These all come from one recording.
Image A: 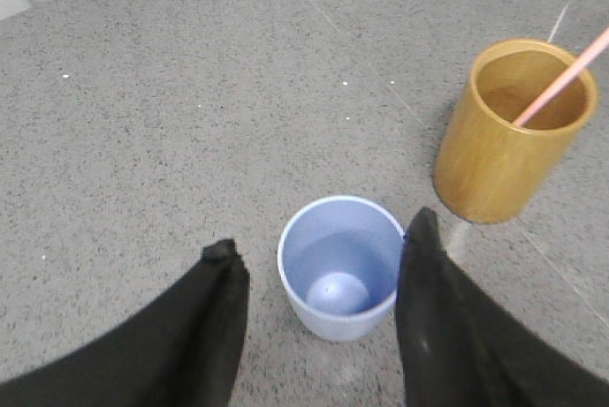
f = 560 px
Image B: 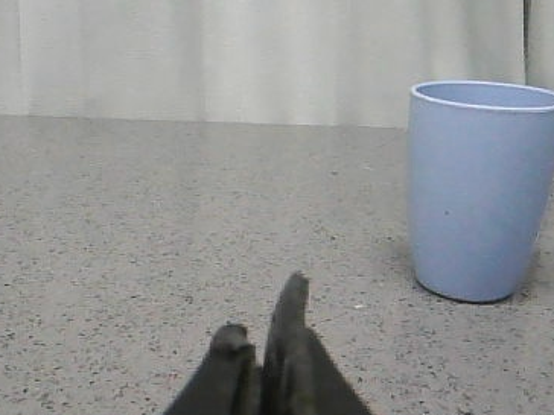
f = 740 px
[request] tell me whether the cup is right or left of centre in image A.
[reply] Right
